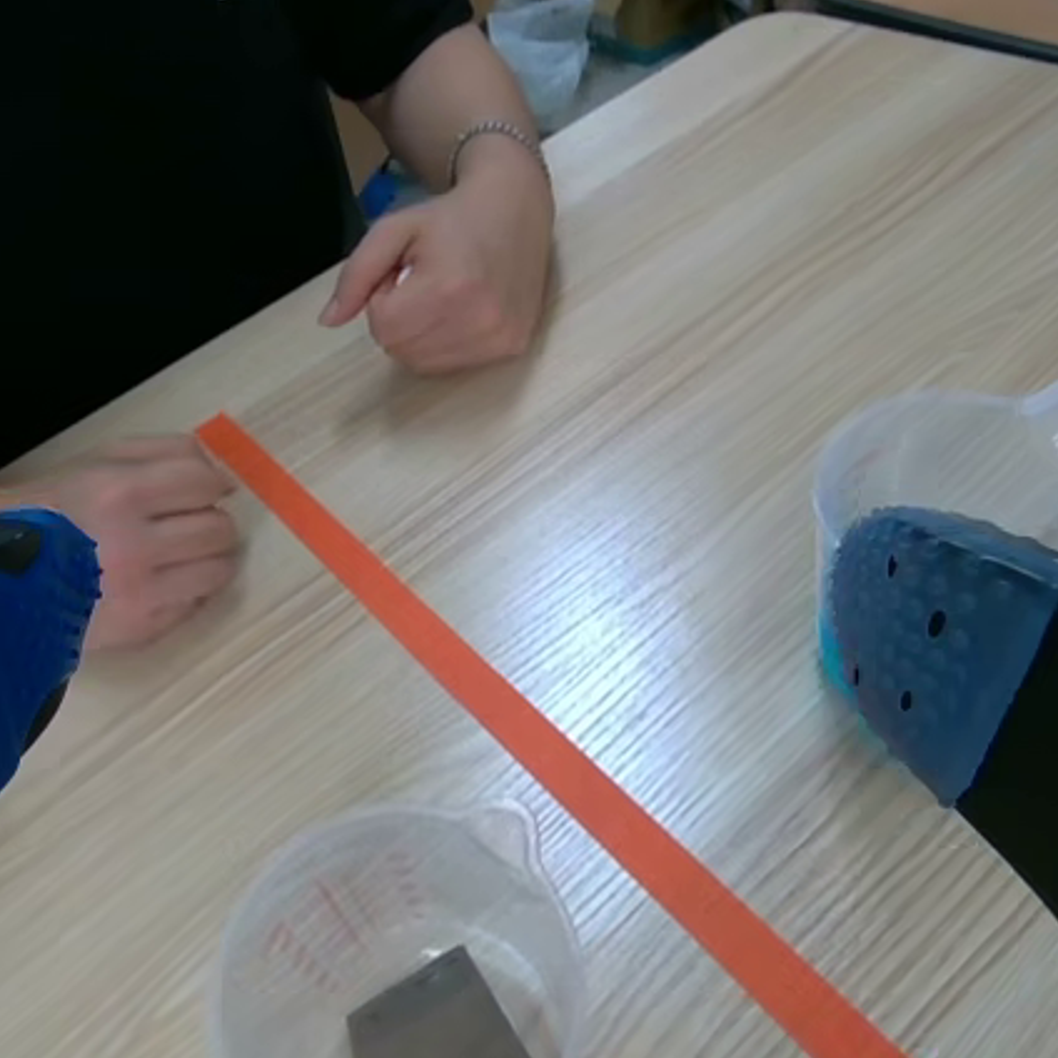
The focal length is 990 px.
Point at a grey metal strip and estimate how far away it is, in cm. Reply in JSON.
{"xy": [445, 1029], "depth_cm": 30.0}
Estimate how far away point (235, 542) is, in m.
0.469
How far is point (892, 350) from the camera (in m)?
0.461
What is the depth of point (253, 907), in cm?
25.9
